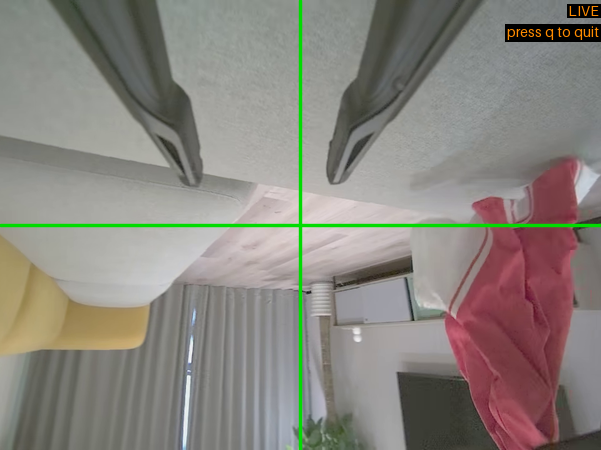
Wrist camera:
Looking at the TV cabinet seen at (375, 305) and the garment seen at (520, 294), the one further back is the TV cabinet.
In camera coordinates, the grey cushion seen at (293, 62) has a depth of 0.2 m.
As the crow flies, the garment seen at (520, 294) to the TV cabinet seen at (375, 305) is 2.4 m.
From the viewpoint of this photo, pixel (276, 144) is 0.3 m away.
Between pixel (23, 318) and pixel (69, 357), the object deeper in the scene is pixel (69, 357).
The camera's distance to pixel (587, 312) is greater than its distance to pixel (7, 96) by 1.5 m.
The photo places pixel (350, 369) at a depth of 3.4 m.
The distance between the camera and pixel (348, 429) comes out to 3.3 m.
